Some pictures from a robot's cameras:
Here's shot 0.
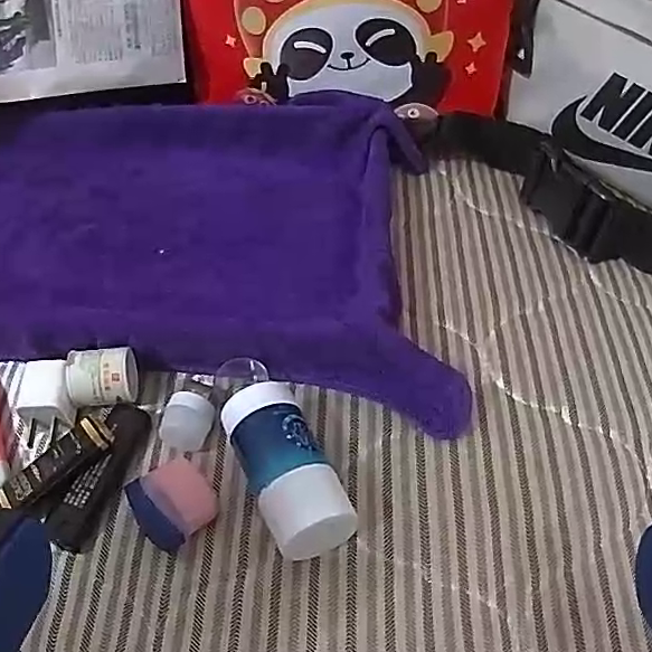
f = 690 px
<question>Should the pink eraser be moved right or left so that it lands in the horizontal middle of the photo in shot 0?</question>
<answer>right</answer>
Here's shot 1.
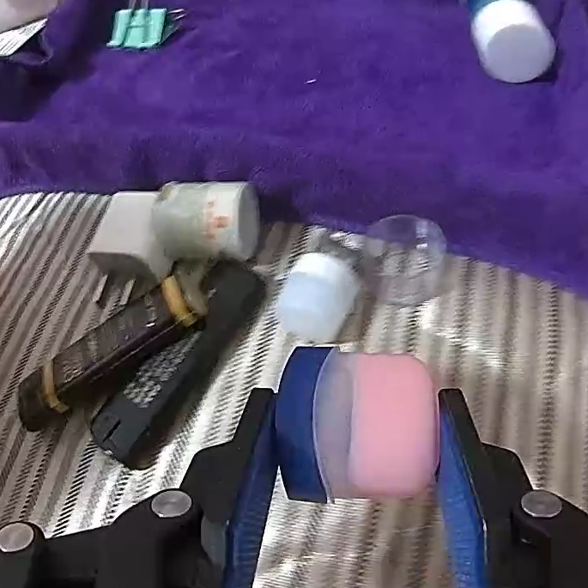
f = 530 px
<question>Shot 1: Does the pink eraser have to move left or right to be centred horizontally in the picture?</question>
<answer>left</answer>
